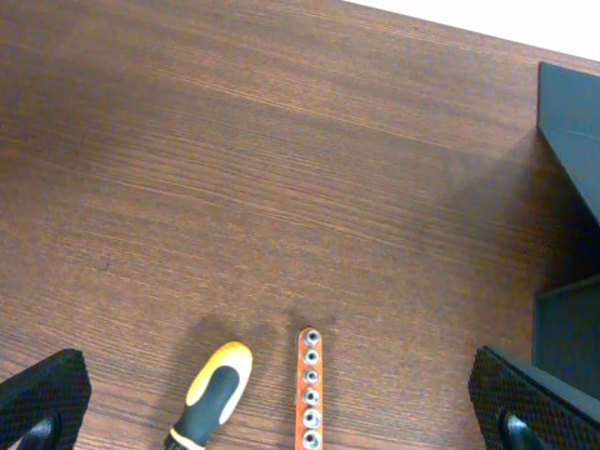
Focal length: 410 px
Query: Range to the surface at (584, 56)?
Result: 17.0 inches
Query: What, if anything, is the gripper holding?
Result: The gripper isn't holding anything.
Query: What distance is the bit holder seen at (310, 386) from the camera at?
Result: 10.4 inches
Query: Find the distance between the screwdriver seen at (211, 394) and the camera.
Result: 9.6 inches
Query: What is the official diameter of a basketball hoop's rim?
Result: A regulation basketball rim is 18 inches, or about 46 cm, across on the inside.
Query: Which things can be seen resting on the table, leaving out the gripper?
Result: A yellow and black handled tool, an orange strip with metal pieces, and a dark box-like object
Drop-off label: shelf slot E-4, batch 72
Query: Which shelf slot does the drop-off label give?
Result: The label gives shelf slot E-4.
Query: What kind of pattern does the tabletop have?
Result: Wood grain
